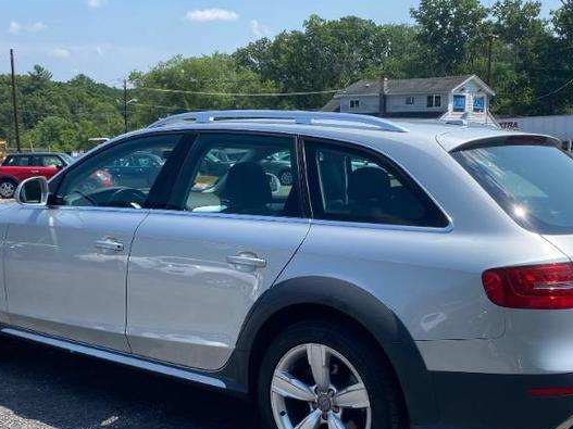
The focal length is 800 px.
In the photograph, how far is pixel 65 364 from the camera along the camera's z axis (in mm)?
5731

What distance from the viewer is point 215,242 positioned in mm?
4068

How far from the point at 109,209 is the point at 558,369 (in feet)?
8.99

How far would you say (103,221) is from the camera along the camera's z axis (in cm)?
470

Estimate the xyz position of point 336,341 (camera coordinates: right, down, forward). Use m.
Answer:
(0.22, 0.56, 3.54)

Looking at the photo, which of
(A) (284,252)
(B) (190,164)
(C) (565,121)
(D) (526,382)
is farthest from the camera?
(C) (565,121)

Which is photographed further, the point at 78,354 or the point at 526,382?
the point at 78,354

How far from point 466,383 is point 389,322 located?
41 cm

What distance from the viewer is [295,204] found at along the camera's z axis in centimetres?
395

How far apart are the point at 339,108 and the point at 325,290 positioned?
69274mm

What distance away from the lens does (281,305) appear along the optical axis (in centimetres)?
371

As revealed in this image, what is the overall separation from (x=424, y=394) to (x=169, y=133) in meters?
2.19

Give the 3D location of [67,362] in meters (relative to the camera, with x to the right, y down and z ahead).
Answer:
(-1.58, 1.07, 5.79)

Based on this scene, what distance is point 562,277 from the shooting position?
10.5 feet

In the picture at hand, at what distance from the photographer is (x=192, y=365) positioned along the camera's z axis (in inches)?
165

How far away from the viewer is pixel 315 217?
3.84 m

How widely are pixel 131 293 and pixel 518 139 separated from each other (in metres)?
2.22

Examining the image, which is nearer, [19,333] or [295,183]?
[295,183]

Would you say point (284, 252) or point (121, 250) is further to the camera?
point (121, 250)

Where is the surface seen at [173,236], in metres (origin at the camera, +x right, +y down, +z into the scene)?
(-0.60, 0.12, 4.28)

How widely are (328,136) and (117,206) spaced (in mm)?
1463

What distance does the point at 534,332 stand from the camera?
3.15m

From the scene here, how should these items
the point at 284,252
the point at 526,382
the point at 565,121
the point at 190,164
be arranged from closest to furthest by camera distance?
the point at 526,382, the point at 284,252, the point at 190,164, the point at 565,121
